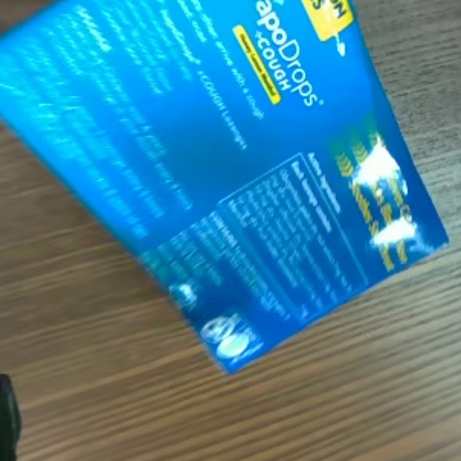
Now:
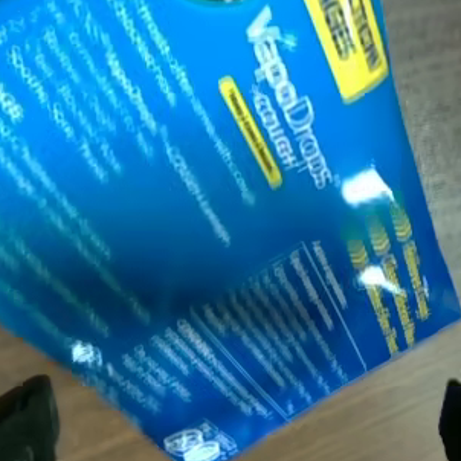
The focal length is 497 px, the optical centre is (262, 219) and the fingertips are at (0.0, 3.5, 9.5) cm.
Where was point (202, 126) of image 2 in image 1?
[224, 59]
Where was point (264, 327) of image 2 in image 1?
[276, 224]
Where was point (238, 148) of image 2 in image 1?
[248, 75]
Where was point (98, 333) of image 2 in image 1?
[155, 216]
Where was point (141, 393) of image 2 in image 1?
[185, 274]
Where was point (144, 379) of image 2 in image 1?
[187, 262]
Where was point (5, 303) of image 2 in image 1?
[94, 188]
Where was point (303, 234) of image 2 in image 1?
[299, 145]
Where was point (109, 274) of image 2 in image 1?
[163, 168]
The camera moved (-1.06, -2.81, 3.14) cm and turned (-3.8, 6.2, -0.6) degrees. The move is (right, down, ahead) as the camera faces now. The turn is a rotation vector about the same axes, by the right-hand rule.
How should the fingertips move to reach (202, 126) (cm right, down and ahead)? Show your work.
Same point in image 1: (224, 59)
Lens distortion: small
Corrected for the turn = (224, 59) rotated by (3.8, -6.2, 0.6) degrees = (170, 18)
Parallax in y = 18 - 126 = -108 px
Pixels from centre = 18 - 219 = -201 px
Depth = (focal length · move down - pixels from centre · move ahead) / parallax = (497 · (-2.81) - (-201) · 3.14) / (-108) = (-1396.57 - (-631.14)) / (-108) = -765.43 / (-108) = 7.1 cm
Right of the camera = (x - centre x) · depth / focal length = (202 - 262) · 7.1 / 497 = -0.9 cm
Down from the camera = (y - centre y) · depth / focal length = (126 - 219) · 7.1 / 497 = -1.3 cm
Offset = (right, down, depth) - fingertips = (-0.9, -1.3, 7.1) - (0.0, 3.5, 9.5) = (-0.9, -4.8, -2.4) cm
Between the fingers? no
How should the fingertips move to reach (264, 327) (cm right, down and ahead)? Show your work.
Same point in image 1: (276, 224)
Lens distortion: small
Corrected for the turn = (276, 224) rotated by (3.8, -6.2, 0.6) degrees = (222, 191)
Parallax in y = 191 - 327 = -136 px
Pixels from centre = 191 - 219 = -28 px
Depth = (focal length · move down - pixels from centre · move ahead) / parallax = (497 · (-2.81) - (-28) · 3.14) / (-136) = (-1396.57 - (-87.92)) / (-136) = -1308.65 / (-136) = 9.6 cm
Right of the camera = (x - centre x) · depth / focal length = (264 - 262) · 9.6 / 497 = 0.0 cm
Down from the camera = (y - centre y) · depth / focal length = (327 - 219) · 9.6 / 497 = 2.1 cm
Offset = (right, down, depth) - fingertips = (0.0, 2.1, 9.6) - (0.0, 3.5, 9.5) = (0.0, -1.4, 0.1) cm
Between the fingers? maybe
